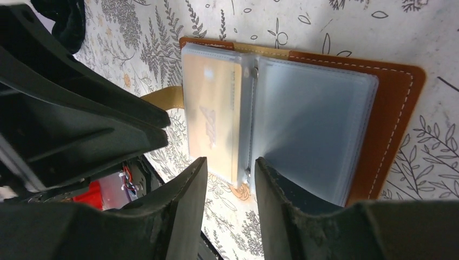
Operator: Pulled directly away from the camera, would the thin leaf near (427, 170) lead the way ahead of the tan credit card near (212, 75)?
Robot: no
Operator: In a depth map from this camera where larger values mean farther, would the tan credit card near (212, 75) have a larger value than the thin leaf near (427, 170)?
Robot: yes
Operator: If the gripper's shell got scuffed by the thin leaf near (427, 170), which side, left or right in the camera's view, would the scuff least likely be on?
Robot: left
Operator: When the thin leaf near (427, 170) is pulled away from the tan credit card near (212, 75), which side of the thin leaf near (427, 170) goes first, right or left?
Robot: right
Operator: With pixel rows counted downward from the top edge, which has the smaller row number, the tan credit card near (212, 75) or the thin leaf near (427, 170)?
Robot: the tan credit card
